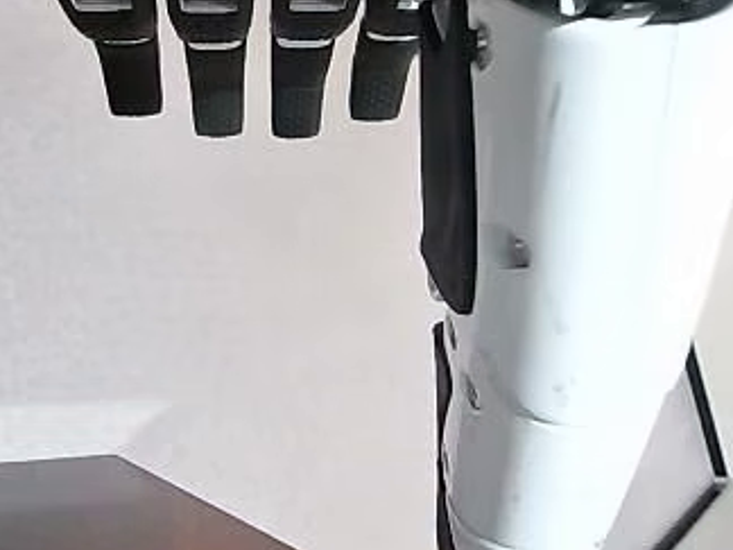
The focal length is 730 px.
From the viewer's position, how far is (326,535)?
869 mm

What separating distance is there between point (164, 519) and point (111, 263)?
10.57 inches

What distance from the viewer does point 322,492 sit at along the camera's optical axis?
0.869 m

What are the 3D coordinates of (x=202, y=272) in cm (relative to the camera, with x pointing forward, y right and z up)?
(77.3, -17.7, 0.2)

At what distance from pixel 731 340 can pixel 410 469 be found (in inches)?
42.18

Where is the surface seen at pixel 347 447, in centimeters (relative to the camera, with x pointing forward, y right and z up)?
(90.6, -2.7, -20.1)

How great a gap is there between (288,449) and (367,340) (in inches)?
7.11

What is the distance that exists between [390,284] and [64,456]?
48.6 cm

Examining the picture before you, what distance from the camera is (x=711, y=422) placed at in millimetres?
1821

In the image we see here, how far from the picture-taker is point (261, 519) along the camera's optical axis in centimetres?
80.1

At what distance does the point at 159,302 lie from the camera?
72.8 centimetres

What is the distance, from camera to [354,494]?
90.7 cm

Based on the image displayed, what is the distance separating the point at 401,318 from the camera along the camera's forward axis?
3.307 ft

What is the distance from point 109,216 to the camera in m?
0.694

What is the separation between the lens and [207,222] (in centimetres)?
78.1

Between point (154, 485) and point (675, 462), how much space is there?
4.495 feet

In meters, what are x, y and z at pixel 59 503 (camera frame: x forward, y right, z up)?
(0.521, -0.220, -0.163)
